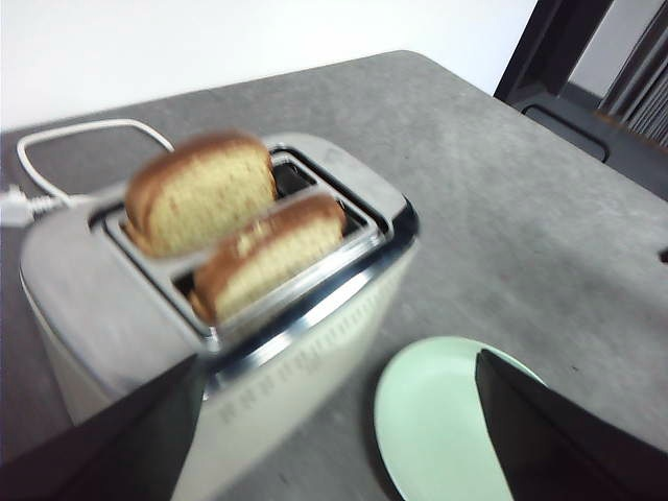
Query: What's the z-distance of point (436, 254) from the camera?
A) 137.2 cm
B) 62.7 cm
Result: B
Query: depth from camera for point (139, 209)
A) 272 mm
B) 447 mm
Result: A
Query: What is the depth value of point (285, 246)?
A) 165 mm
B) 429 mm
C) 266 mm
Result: C
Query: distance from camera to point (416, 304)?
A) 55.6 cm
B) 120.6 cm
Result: A
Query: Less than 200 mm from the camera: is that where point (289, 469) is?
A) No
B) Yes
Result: A
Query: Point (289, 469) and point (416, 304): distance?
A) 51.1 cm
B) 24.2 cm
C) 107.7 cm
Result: B
